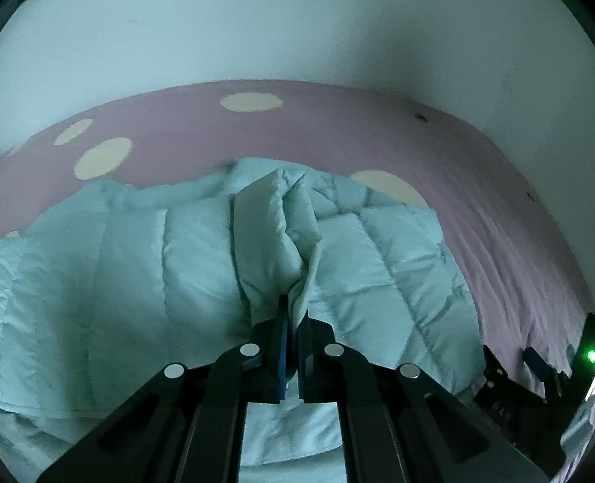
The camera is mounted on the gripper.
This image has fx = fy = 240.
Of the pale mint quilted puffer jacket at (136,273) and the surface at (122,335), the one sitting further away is the pale mint quilted puffer jacket at (136,273).
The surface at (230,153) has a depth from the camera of eleven inches.
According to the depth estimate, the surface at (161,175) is nine inches from the camera.
